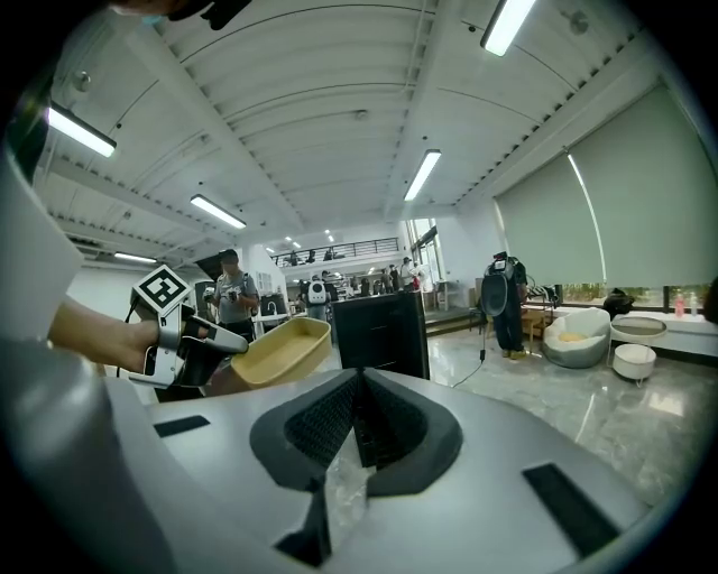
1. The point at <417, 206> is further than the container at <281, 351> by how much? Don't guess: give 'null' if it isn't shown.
3.46 m
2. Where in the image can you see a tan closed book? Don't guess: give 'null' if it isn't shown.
null
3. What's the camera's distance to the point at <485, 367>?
1.63 m
